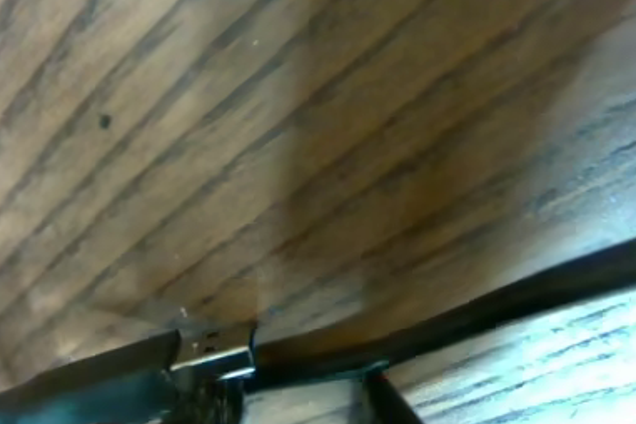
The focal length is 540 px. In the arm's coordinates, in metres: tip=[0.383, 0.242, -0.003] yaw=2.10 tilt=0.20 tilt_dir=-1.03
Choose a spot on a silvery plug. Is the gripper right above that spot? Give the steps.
Silvery plug: at (212, 351)
Spot straight below the gripper: (306, 386)
Offset right in the picture ≈ -0.017 m
Offset up in the picture ≈ 0.007 m
Picture right, in the arm's axes = (cos(yaw), sin(yaw)) = (cos(2.10), sin(2.10)) = (-0.505, 0.863)
Picture up, in the arm's axes = (-sin(yaw), cos(yaw)) = (-0.863, -0.505)
Move = offset right × picture right + offset up × picture up = -0.017 × (-0.505, 0.863) + 0.007 × (-0.863, -0.505) = (0.003, -0.018) m
Goal = tip + move = (0.383, 0.242) + (0.003, -0.018) = (0.386, 0.224) m
Length of the move = √(0.003² + (-0.018)²) = 0.018 m
Lined up (within 0.02 m)? 0.018 < 0.02, so yes
